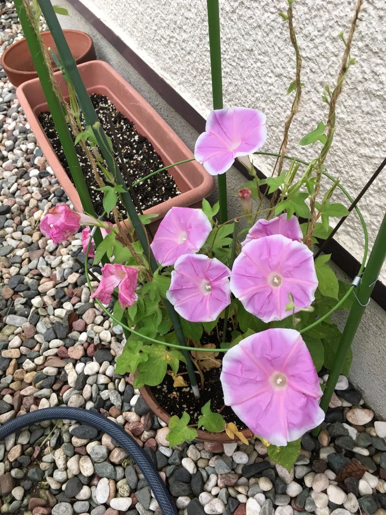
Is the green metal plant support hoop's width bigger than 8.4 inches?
Yes.
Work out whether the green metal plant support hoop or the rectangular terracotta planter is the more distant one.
The rectangular terracotta planter.
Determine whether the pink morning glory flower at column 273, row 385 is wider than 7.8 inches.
No.
